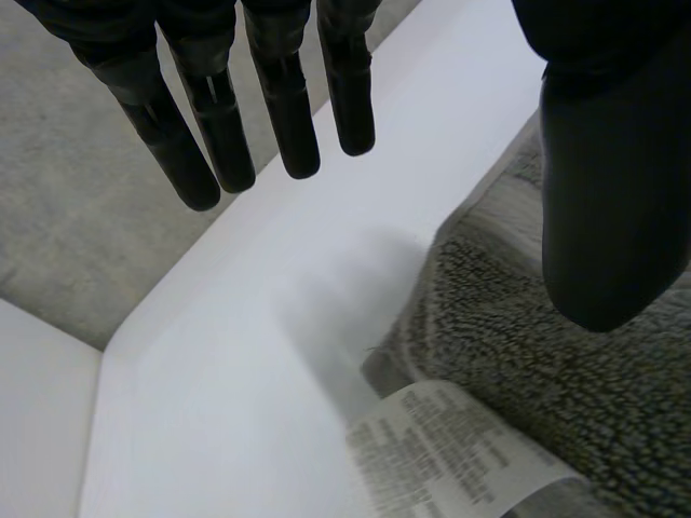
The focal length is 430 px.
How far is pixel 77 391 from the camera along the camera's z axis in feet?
1.485

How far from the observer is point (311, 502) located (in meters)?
0.187

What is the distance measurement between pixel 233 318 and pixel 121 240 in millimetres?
285

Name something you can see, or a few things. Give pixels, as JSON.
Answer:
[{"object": "towel", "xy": [509, 345]}]

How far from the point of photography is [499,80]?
1.054ft

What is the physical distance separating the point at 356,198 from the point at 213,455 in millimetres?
213

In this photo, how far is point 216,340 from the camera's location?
350 millimetres

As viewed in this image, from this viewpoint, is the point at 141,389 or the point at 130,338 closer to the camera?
the point at 141,389

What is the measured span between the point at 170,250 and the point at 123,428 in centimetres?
26.8

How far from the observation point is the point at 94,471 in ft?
1.156

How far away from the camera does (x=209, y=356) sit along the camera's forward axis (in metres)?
0.339

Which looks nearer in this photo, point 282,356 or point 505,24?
point 282,356

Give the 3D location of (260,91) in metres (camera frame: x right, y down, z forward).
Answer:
(-0.113, -0.226, 0.556)

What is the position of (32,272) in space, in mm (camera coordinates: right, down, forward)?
(-385, 12, 515)

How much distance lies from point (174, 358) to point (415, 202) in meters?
0.258

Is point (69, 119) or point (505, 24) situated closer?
point (505, 24)

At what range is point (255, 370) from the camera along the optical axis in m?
0.284

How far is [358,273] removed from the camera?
278 millimetres
